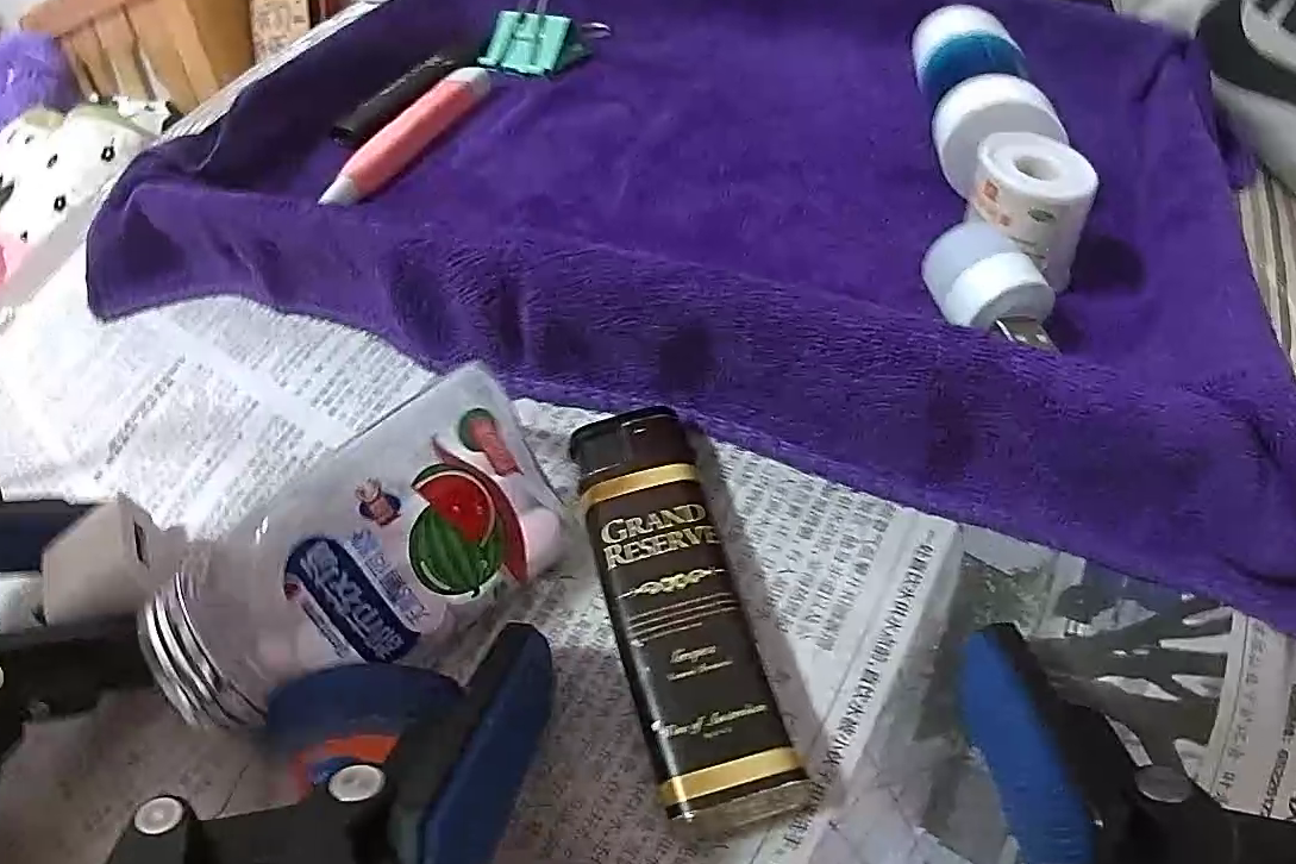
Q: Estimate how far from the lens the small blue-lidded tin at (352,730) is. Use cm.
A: 9.3 centimetres or so.
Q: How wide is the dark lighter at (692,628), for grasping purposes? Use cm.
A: 2.2 centimetres, roughly.
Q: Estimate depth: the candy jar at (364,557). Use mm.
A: 102 millimetres, roughly.
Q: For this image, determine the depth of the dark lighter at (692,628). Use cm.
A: The camera is 11.5 centimetres from the dark lighter at (692,628).
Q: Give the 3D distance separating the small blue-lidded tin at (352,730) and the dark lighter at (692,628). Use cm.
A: Best guess: 5.7 centimetres.
